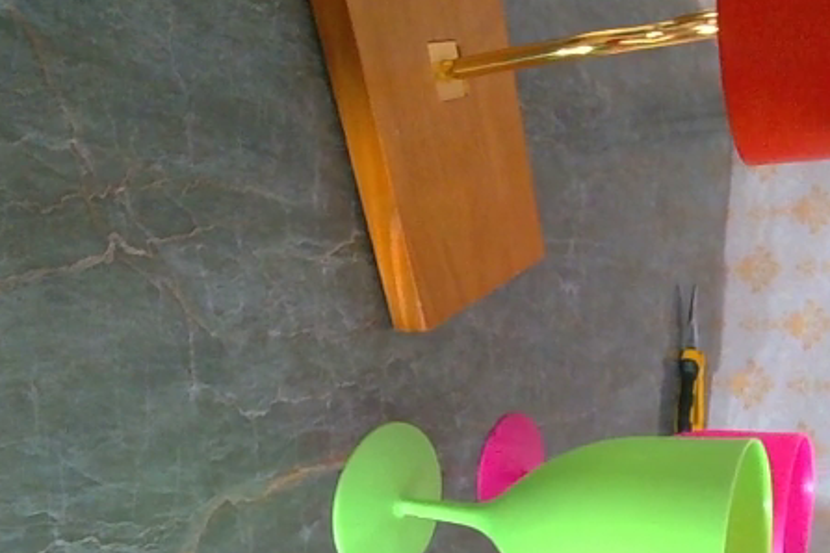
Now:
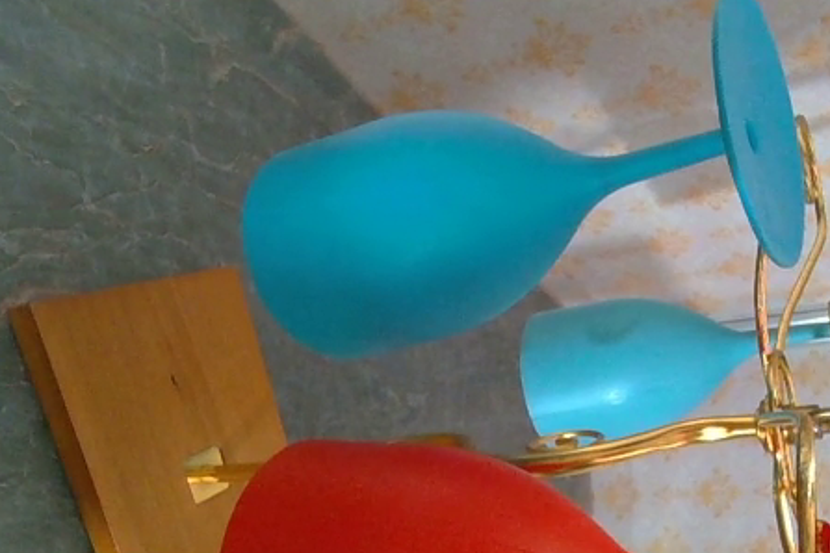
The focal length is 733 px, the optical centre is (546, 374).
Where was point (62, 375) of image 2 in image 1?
out of view
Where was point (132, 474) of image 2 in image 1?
[385, 34]
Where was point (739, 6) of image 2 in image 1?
out of view
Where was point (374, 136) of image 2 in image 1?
out of view
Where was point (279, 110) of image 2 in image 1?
out of view
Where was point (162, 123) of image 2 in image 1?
out of view
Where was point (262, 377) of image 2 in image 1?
out of view
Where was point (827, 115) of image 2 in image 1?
out of view
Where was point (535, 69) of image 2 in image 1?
out of view
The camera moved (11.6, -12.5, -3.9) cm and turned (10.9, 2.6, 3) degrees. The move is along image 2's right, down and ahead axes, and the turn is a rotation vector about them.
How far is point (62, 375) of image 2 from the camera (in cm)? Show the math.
In image 1: out of view, so can't triangulate
Depth by eye ≈ 32.7 cm
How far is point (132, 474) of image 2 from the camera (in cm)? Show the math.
In image 1: (385, 34)
Lens distortion: small
Without the rotation = (385, 34) rotated by (-10.9, -2.6, -3) degrees = (348, 198)
Shift in y = 198 - 474 = -276 px
Pixels from centre = 198 - 374 = -176 px
Depth = (focal length * move down - pixels from centre * move ahead) / shift = (733 * (-12.5) - (-176) * (-3.9)) / (-276) = (-9162.5 - 686.4) / (-276) = -9848.9 / (-276) = 35.7 cm
